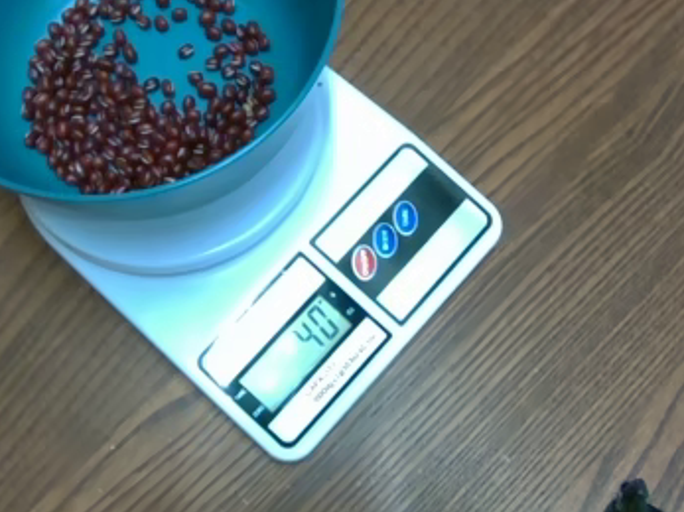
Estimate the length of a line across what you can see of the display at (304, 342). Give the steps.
True size ≈ 5.1 cm
Opposite edges: (256, 396), (336, 308)
Size in the image = √((336 - 256)² + (396 - 308)²) = 119 px
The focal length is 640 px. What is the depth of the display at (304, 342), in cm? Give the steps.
Distance = focal length · true size / size in the image = 640 · 5.1 / 119 = 27.4 cm
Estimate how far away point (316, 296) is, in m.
0.28
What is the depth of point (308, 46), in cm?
26.0
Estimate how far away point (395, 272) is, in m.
0.29
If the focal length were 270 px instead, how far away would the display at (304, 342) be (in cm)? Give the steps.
Distance = focal length · true size / size in the image = 270 · 5.1 / 119 = 11.6 cm
